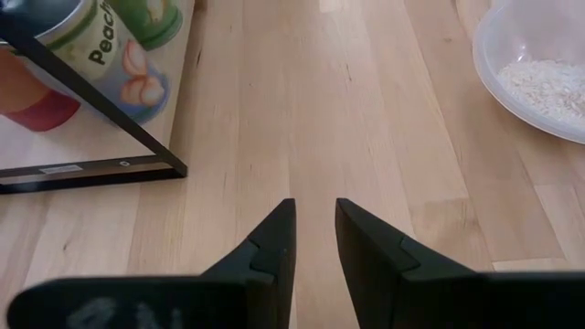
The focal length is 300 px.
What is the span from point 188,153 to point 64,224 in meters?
0.13

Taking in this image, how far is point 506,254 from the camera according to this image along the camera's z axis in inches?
8.21

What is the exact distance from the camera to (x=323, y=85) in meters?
0.30

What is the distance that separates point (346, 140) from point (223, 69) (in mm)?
161

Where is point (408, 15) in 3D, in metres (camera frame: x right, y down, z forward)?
(0.126, -0.162, 0.322)

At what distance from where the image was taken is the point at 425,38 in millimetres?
304

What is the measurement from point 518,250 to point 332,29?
26.9cm

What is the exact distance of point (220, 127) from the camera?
29.5cm

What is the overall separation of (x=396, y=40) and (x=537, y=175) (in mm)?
179

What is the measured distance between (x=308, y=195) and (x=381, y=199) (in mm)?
59

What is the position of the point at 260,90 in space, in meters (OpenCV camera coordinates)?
(-0.032, -0.077, 0.308)

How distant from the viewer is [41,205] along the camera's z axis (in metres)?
0.29

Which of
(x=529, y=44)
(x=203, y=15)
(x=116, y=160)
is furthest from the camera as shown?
(x=203, y=15)

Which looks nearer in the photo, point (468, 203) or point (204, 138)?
point (468, 203)

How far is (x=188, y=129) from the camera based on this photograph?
0.986 feet

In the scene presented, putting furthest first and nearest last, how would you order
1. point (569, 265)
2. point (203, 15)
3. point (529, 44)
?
point (203, 15) → point (529, 44) → point (569, 265)

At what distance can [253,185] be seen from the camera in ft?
0.86

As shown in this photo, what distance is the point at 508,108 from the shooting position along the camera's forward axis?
0.699ft

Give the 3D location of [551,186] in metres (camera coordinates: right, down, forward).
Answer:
(0.196, 0.017, 0.223)

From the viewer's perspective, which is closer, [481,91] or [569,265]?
[569,265]

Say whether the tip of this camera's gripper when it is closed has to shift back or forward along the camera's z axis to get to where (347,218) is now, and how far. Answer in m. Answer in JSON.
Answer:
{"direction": "back", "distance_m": 0.019}

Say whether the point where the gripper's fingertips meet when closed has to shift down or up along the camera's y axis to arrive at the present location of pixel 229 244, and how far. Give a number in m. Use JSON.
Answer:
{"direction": "down", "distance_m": 0.047}

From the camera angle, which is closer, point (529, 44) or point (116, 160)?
point (116, 160)

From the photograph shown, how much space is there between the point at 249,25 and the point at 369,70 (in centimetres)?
15.8

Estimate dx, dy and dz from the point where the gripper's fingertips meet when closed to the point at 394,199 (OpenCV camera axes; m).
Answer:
(0.071, 0.010, 0.129)

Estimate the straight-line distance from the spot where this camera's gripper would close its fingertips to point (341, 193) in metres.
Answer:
0.14

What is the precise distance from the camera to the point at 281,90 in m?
0.30
